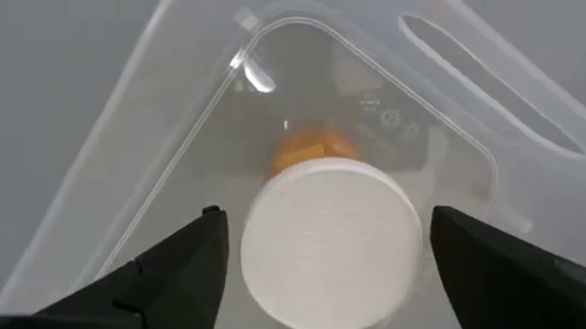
does the white cap located at (331,240) sit closer to the lens than point (487,9) does
A) No
B) Yes
B
Need depth of point (17,196) from the camera.
A) 2 inches
B) 7 inches
C) 4 inches
B
In this picture, how far from the camera is point (519,175)?
A) 2 inches
B) 6 inches
C) 11 inches
D) 4 inches
B
Range to point (350,296)?
4 inches
Let me know the depth of point (43,139).
A) 3 inches
B) 14 inches
C) 6 inches
D) 29 inches
C
Checking: how far is point (444,182) from my camera right now?
A) 11 inches
B) 35 inches
C) 20 inches
D) 6 inches
D
